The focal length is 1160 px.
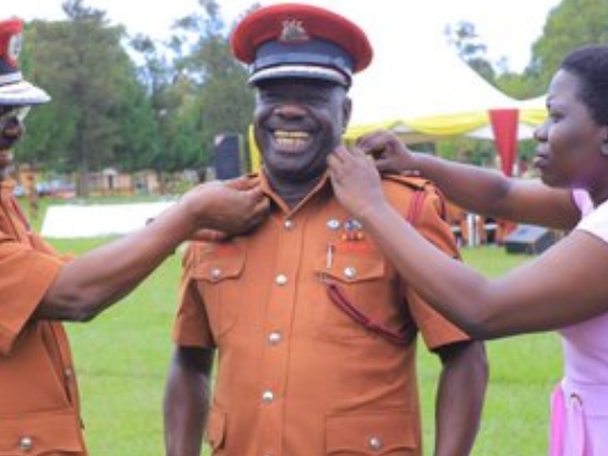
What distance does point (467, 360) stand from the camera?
298 centimetres

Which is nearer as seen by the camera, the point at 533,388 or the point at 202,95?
the point at 533,388

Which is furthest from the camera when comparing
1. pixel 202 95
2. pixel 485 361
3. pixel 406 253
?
pixel 202 95

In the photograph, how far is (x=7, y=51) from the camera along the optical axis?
3200 mm

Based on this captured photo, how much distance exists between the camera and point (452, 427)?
2937mm

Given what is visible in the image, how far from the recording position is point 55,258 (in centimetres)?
311

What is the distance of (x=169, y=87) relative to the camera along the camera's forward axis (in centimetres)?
7457

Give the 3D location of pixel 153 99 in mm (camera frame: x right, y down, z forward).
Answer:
(-9340, -7970, 72110)

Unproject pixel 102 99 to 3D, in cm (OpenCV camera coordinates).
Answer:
(-1070, -683, 6169)

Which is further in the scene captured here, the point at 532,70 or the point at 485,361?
the point at 532,70

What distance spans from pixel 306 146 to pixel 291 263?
311mm

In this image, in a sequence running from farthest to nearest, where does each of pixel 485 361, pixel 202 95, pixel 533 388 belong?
pixel 202 95 → pixel 533 388 → pixel 485 361

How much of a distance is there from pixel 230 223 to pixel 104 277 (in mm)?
355

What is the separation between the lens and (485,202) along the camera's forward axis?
3.48m

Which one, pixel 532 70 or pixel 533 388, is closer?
pixel 533 388

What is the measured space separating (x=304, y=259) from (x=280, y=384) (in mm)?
333

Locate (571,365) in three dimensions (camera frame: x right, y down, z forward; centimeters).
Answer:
(62, 32, 270)

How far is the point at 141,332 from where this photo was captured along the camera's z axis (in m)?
11.0

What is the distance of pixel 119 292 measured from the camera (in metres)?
3.02

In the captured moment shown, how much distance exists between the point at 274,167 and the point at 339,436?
0.71 meters

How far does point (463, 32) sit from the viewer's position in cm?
7914

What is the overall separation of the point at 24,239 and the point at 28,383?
453mm

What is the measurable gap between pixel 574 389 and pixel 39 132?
6001cm
